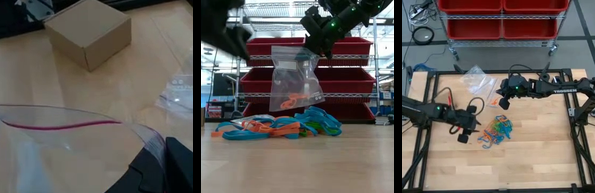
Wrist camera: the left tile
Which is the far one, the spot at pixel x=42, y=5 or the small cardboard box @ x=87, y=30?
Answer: The spot at pixel x=42, y=5 is further away.
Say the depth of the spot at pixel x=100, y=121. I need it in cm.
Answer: 34.2 cm or so.
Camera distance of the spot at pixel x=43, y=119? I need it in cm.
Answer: About 35.8 cm.
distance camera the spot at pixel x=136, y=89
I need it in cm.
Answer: About 36.8 cm from the camera.
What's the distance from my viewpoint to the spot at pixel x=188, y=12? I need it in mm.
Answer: The depth is 479 mm.
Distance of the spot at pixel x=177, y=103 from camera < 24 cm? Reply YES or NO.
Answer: NO
